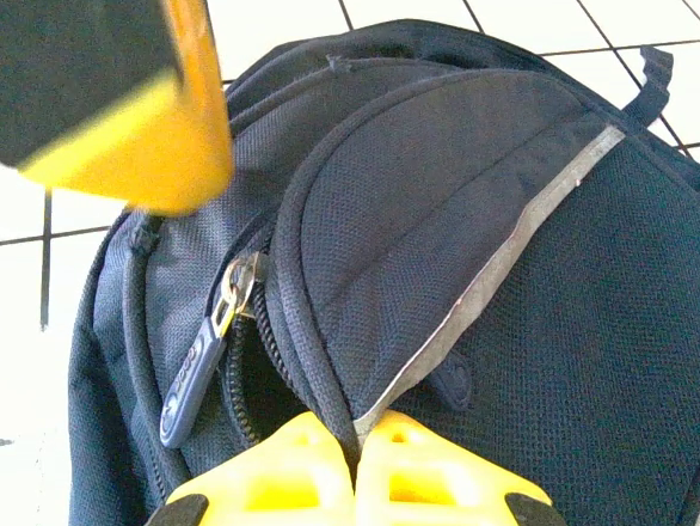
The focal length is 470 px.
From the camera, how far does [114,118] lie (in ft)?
0.229

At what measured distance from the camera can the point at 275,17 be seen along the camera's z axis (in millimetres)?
342

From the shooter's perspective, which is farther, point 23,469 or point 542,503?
point 23,469

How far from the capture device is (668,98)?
33.3 centimetres

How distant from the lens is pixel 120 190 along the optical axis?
86 millimetres

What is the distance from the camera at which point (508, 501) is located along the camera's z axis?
0.197 ft

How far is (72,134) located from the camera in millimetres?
70

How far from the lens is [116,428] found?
129 millimetres

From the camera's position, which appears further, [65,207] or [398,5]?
[398,5]

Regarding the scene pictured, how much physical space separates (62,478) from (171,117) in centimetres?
18.4

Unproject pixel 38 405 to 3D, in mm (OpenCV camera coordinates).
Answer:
(-137, 63, 202)

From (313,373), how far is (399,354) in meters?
0.017

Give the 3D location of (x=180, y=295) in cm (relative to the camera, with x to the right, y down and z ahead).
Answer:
(-4.4, 0.9, 12.1)

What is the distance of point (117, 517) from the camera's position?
122mm

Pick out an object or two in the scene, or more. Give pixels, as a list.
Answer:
- student bag (533,277)

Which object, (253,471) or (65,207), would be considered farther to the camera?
(65,207)

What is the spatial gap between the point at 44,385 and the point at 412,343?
190 millimetres

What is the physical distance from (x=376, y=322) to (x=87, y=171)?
5.9cm
